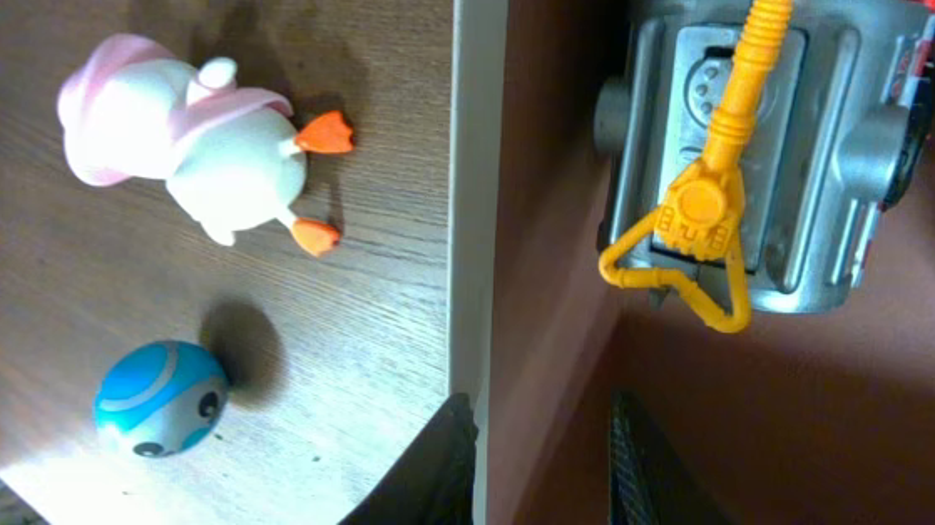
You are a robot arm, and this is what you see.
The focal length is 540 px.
In the real world, how wide is the blue toy @ (164, 392)? I'd say 5.6 centimetres.
Can you estimate how far the blue toy @ (164, 392) is from the pink duck toy @ (159, 117)? Looks like 13.7 centimetres.
